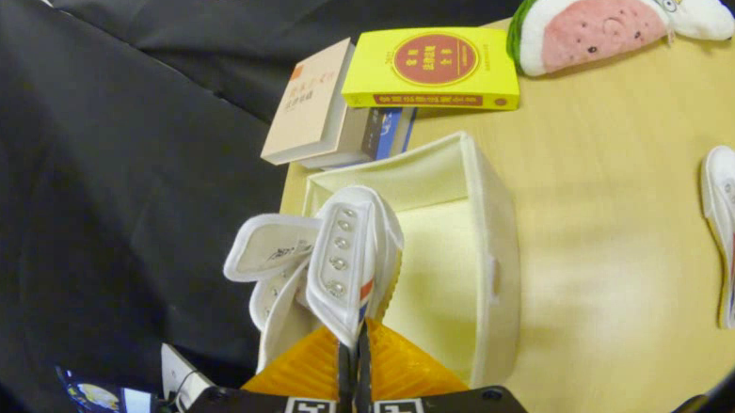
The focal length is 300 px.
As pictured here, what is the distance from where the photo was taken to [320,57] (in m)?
0.561

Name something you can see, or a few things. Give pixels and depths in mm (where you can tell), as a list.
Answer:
- yellow book (432, 69): 403 mm
- watermelon plush (585, 24): 249 mm
- tan book (308, 104): 502 mm
- storage box (496, 255): 217 mm
- white shoe (341, 260)
- small white plush (694, 8)

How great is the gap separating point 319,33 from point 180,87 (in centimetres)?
47.6

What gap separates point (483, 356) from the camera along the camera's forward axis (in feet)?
0.561

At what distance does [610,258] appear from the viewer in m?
0.251

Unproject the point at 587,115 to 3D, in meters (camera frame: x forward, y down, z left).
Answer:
(0.319, -0.137, -0.307)

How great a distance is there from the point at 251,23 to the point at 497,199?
74.0 centimetres

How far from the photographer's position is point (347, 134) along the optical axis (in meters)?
0.463

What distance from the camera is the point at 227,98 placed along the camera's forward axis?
84.6cm

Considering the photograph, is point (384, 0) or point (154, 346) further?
point (154, 346)

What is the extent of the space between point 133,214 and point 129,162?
0.170 meters

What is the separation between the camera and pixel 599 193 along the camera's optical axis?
0.930 feet

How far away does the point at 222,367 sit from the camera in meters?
0.880

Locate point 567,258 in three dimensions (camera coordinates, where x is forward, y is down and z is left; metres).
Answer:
(0.285, 0.072, -0.225)

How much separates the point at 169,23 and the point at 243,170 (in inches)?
23.56

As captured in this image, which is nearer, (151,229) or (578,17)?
(578,17)

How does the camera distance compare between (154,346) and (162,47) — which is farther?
(154,346)

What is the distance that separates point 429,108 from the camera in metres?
0.485
